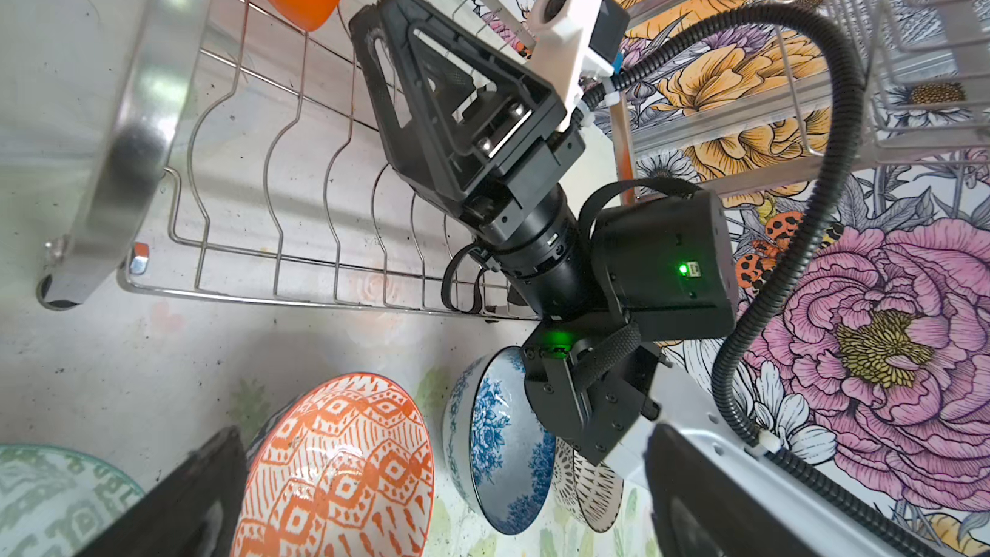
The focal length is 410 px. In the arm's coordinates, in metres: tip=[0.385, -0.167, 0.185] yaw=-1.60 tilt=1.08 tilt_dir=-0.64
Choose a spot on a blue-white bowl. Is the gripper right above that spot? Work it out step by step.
Blue-white bowl: at (497, 443)
Where the gripper would land: (186, 414)
Error right in the image ≈ 0.244 m
Error up in the image ≈ -0.036 m
Image right, in the arm's axes = (cos(yaw), sin(yaw)) = (cos(-1.60), sin(-1.60)) = (-0.029, -1.000)
Image up, in the arm's axes = (-sin(yaw), cos(yaw)) = (1.000, -0.029)
Move = error right × image right + error up × image up = 0.244 × (-0.029, -1.000) + (-0.036) × (1.000, -0.029) = (-0.043, -0.243) m
Goal = tip + move = (0.385, -0.167) + (-0.043, -0.243) = (0.342, -0.410) m
Length of the move = √((-0.043)² + (-0.243)²) = 0.247 m
Lined up (within 0.02 m)? 0.247 ≥ 0.02, so no
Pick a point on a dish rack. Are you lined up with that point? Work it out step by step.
Dish rack: at (250, 203)
Where the gripper would land: (186, 414)
Error right in the image ≈ 0.013 m
Error up in the image ≈ 0.108 m
Image right, in the arm's axes = (cos(yaw), sin(yaw)) = (cos(-1.60), sin(-1.60)) = (-0.029, -1.000)
Image up, in the arm's axes = (-sin(yaw), cos(yaw)) = (1.000, -0.029)
Move = error right × image right + error up × image up = 0.013 × (-0.029, -1.000) + 0.108 × (1.000, -0.029) = (0.108, -0.016) m
Goal = tip + move = (0.385, -0.167) + (0.108, -0.016) = (0.493, -0.183) m
Length of the move = √(0.108² + (-0.016)²) = 0.109 m
Lined up (within 0.02 m)? 0.109 ≥ 0.02, so no
